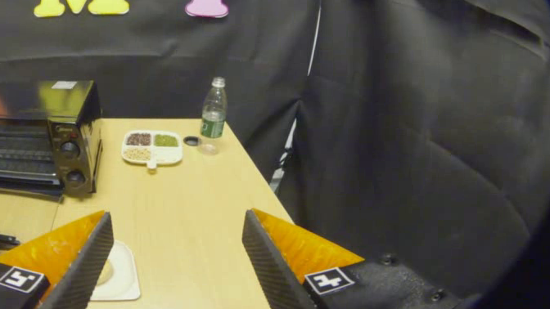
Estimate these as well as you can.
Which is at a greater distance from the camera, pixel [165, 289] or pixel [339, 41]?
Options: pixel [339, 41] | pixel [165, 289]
pixel [339, 41]
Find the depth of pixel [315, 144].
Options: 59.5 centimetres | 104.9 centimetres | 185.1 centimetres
104.9 centimetres
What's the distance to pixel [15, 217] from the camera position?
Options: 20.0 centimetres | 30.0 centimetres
30.0 centimetres
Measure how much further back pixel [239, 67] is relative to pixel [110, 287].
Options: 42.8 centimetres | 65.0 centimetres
65.0 centimetres
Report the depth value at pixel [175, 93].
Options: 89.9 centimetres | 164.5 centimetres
89.9 centimetres
